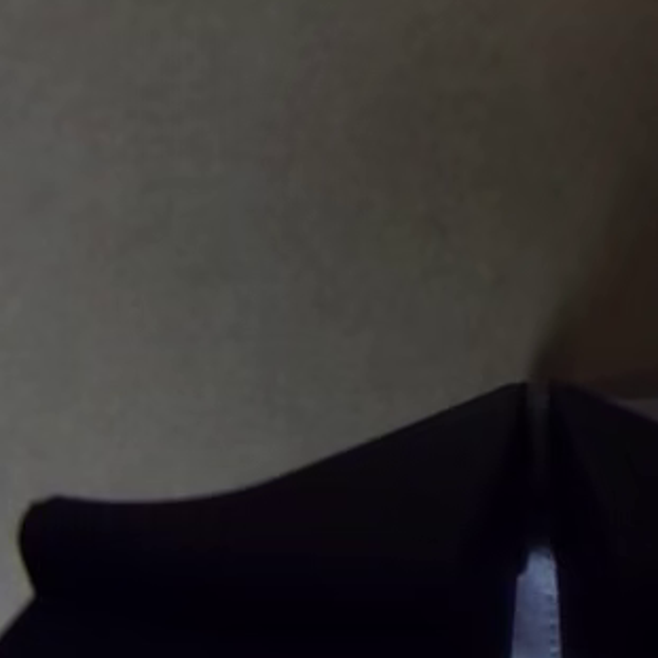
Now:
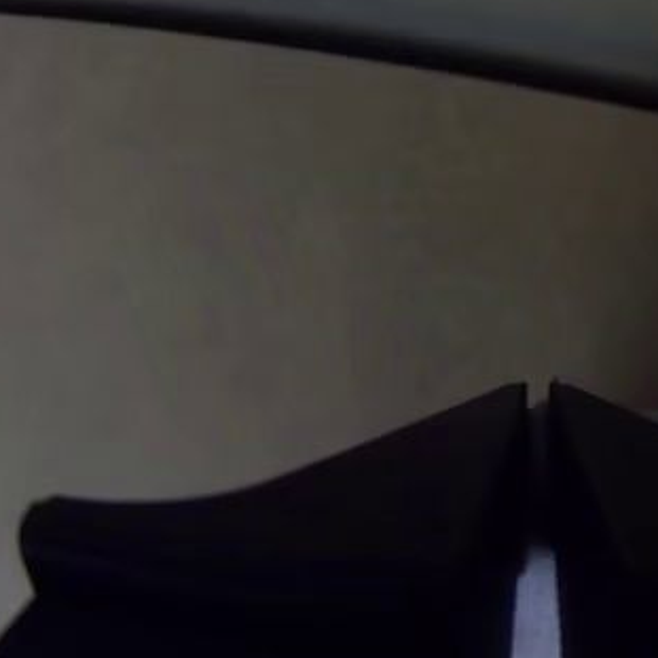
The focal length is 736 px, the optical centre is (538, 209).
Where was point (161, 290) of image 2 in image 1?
[104, 191]
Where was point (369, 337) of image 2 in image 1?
[355, 185]
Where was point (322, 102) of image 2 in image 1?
out of view
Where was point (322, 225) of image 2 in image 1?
[279, 60]
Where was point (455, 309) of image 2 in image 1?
[464, 125]
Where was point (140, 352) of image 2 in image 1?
[89, 272]
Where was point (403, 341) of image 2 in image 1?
[400, 181]
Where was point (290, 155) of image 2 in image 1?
out of view
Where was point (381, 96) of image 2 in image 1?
out of view
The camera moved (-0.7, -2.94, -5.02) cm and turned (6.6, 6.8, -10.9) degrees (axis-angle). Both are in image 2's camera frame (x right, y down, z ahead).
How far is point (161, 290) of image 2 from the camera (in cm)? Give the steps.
In image 1: (104, 191)
Lens distortion: too large to triangulate
Depth by eye ≈ 17.5 cm
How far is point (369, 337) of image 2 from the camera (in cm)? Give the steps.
In image 1: (355, 185)
Lens distortion: small
With the camera's turn undone = (355, 185) rotated by (-6.6, -6.8, 10.9) degrees = (259, 226)
Shift in y = 226 − 337 = -111 px
Pixels from centre = 226 − 209 = 17 px
Depth = (focal length × move down − pixels from centre × move ahead) / shift = (736 × (-2.94) − 17 × (-5.02)) / (-111) = (-2163.84 − (-85.34)) / (-111) = -2078.5 / (-111) = 18.7 cm
